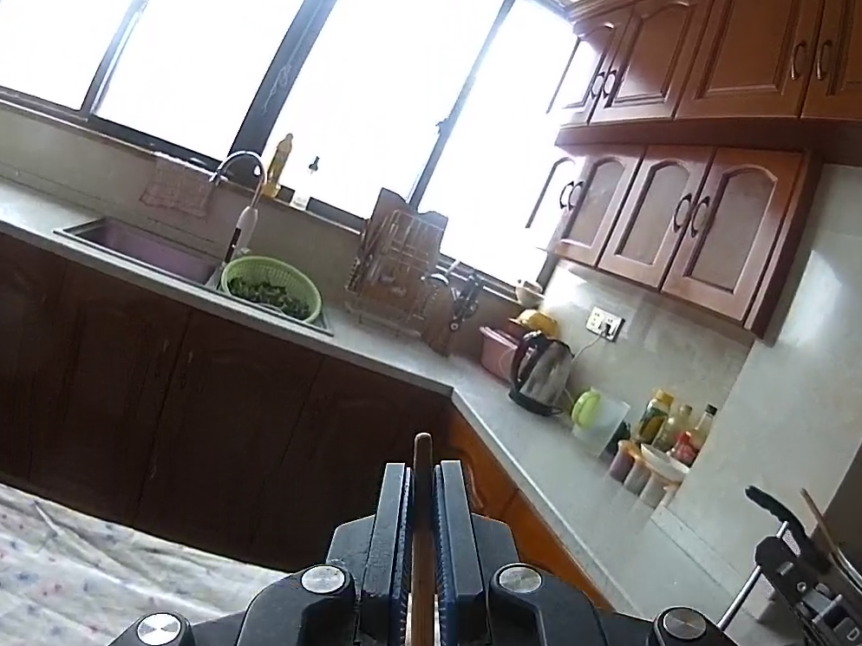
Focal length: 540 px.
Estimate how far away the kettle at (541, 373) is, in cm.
167.7
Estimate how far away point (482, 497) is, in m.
1.144
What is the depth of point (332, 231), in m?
1.787
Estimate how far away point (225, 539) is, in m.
1.419
